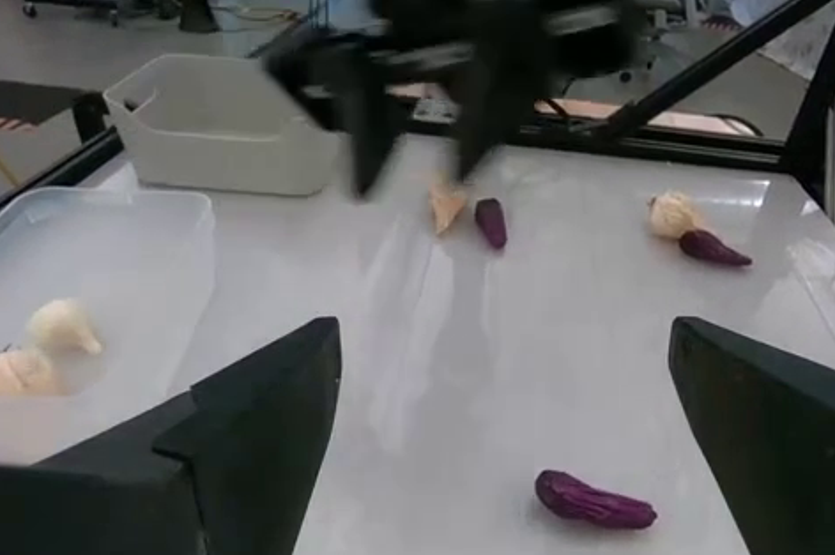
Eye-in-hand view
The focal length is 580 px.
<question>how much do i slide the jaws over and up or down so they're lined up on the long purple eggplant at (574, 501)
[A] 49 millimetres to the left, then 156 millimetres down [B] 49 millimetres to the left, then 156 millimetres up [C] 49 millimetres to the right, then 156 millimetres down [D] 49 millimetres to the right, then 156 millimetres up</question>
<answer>C</answer>
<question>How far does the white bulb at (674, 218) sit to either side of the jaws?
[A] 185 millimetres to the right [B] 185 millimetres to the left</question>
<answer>A</answer>
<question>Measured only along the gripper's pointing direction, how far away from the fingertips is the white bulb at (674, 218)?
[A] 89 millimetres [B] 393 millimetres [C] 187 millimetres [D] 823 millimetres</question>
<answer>B</answer>
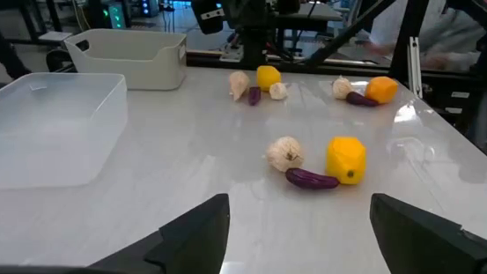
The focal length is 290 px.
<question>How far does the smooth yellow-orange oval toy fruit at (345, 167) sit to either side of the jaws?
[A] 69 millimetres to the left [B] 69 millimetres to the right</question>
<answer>B</answer>
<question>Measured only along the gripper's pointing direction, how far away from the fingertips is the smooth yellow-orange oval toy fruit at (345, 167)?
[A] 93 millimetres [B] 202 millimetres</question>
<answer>B</answer>
